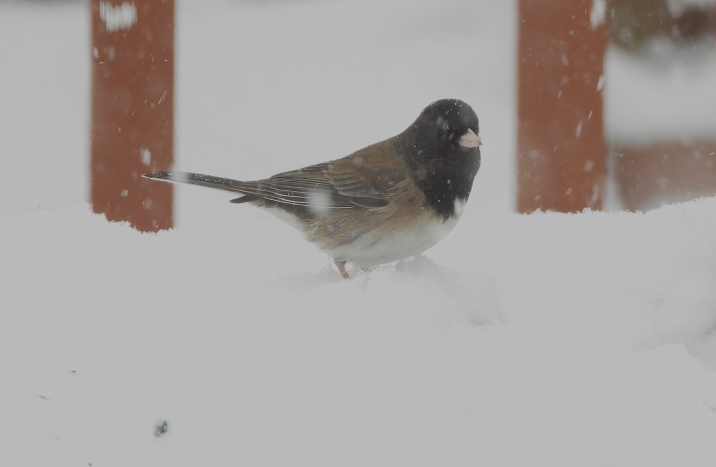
Operator: which one is more distant the bird at (x=375, y=191) or the spot at pixel (x=264, y=330)
a. the bird at (x=375, y=191)
b. the spot at pixel (x=264, y=330)
Robot: a
Operator: Which one is deeper in the image, the spot at pixel (x=271, y=92) or the spot at pixel (x=630, y=392)?
a. the spot at pixel (x=271, y=92)
b. the spot at pixel (x=630, y=392)
Robot: a
Operator: Is the separation between the spot at pixel (x=625, y=160) and the camera under 100 centimeters?
a. Yes
b. No
Robot: a
Operator: Can you measure the bird at (x=375, y=191) to the spot at pixel (x=271, y=92)?
a. 17.7 centimeters
b. 12.5 centimeters
Robot: a
Operator: How far off is the spot at pixel (x=625, y=160) from the spot at pixel (x=264, y=330)?
a. 16.4 centimeters
b. 30.2 centimeters
Robot: b
